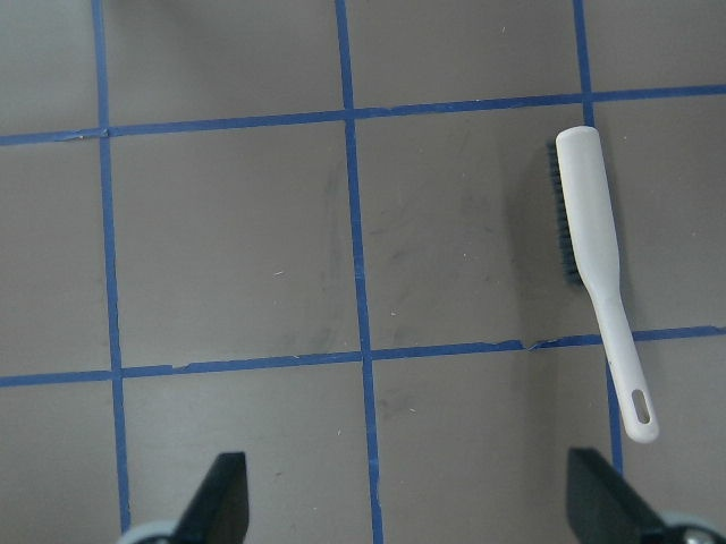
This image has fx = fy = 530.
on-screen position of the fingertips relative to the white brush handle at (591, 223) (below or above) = Below.
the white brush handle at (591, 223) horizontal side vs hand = Right.
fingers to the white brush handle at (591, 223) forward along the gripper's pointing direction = 0.311 m.
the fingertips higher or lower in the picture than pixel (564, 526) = Higher.
